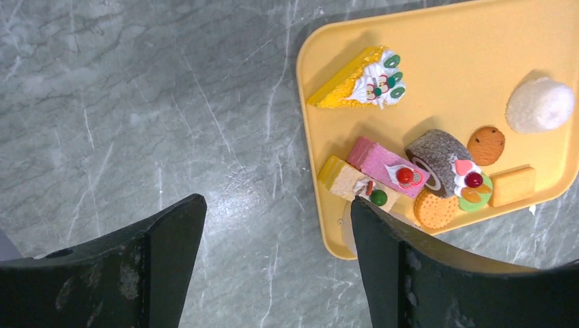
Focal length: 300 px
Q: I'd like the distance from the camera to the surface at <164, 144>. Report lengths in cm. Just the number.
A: 24.2
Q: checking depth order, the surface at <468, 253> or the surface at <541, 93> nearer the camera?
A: surface at <468, 253>
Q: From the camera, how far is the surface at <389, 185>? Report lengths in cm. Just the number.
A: 25.7
